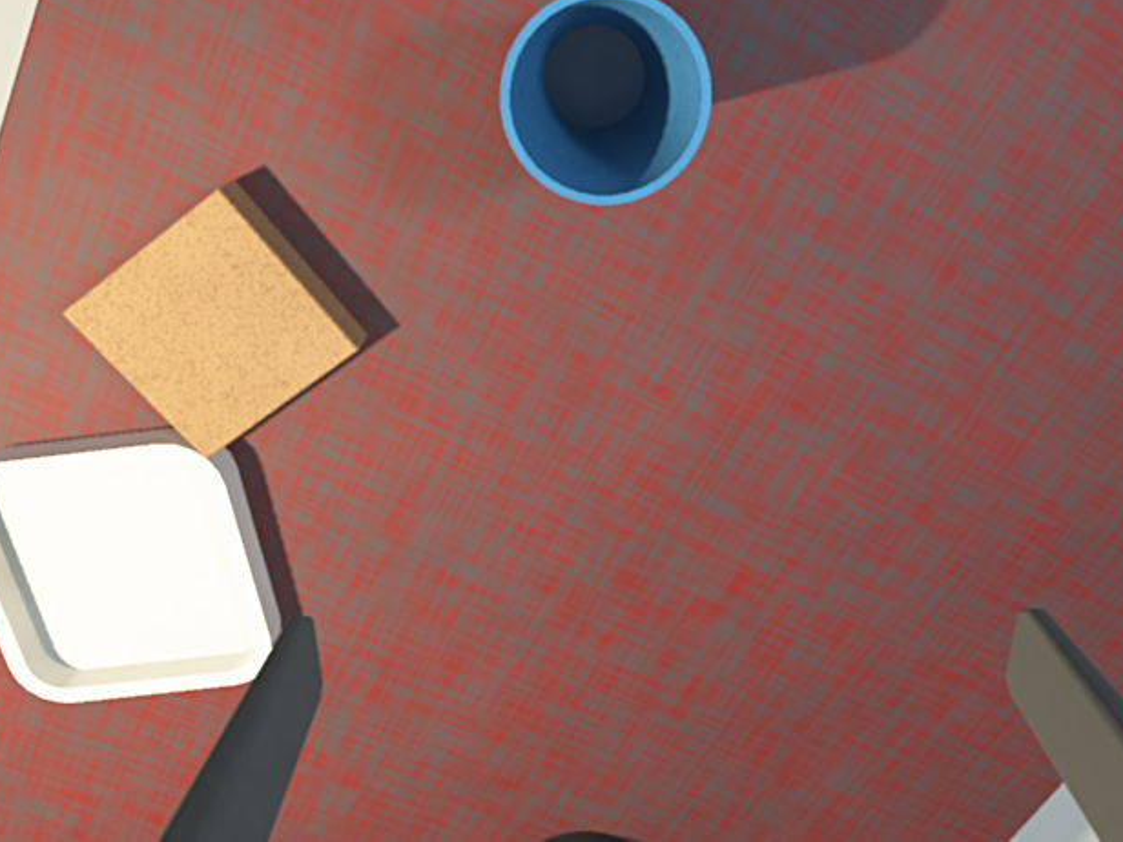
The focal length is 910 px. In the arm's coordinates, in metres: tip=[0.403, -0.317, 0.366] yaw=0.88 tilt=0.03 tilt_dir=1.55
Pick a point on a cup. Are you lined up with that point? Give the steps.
Cup: at (606, 95)
Spot straight below the gripper: (592, 199)
Offset right in the image ≈ 0.006 m
Offset up in the image ≈ 0.044 m
Image right, in the arm's axes = (cos(yaw), sin(yaw)) = (cos(0.88), sin(0.88)) = (0.637, 0.771)
Image up, in the arm's axes = (-sin(yaw), cos(yaw)) = (-0.771, 0.637)
Move = offset right · image right + offset up · image up = 0.006 · (0.637, 0.771) + 0.044 · (-0.771, 0.637) = (-0.030, 0.033) m
New position = tip + move = (0.403, -0.317) + (-0.030, 0.033) = (0.373, -0.284) m
Length of the move = √((-0.030)² + 0.033²) = 0.045 m
Lined up (within 0.02 m)? 0.045 ≥ 0.02, so no
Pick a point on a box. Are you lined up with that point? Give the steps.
Box: at (217, 321)
Spot straight below the gripper: (592, 199)
Offset right in the image ≈ -0.164 m
Offset up in the image ≈ -0.047 m
Image right, in the arm's axes = (cos(yaw), sin(yaw)) = (cos(0.88), sin(0.88)) = (0.637, 0.771)
Image up, in the arm's axes = (-sin(yaw), cos(yaw)) = (-0.771, 0.637)
Move = offset right · image right + offset up · image up = -0.164 · (0.637, 0.771) + (-0.047) · (-0.771, 0.637) = (-0.068, -0.156) m
New position = tip + move = (0.403, -0.317) + (-0.068, -0.156) = (0.335, -0.473) m
Length of the move = √((-0.068)² + (-0.156)²) = 0.170 m
Lined up (within 0.02 m)? 0.170 ≥ 0.02, so no
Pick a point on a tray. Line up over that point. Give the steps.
Tray: at (115, 564)
Spot straight below the gripper: (592, 199)
Offset right in the image ≈ -0.242 m
Offset up in the image ≈ -0.182 m
Image right, in the arm's axes = (cos(yaw), sin(yaw)) = (cos(0.88), sin(0.88)) = (0.637, 0.771)
Image up, in the arm's axes = (-sin(yaw), cos(yaw)) = (-0.771, 0.637)
Move = offset right · image right + offset up · image up = -0.242 · (0.637, 0.771) + (-0.182) · (-0.771, 0.637) = (-0.014, -0.303) m
New position = tip + move = (0.403, -0.317) + (-0.014, -0.303) = (0.389, -0.620) m
Length of the move = √((-0.014)² + (-0.303)²) = 0.303 m
Lined up to begin with (within 0.02 m)? 0.303 ≥ 0.02, so no
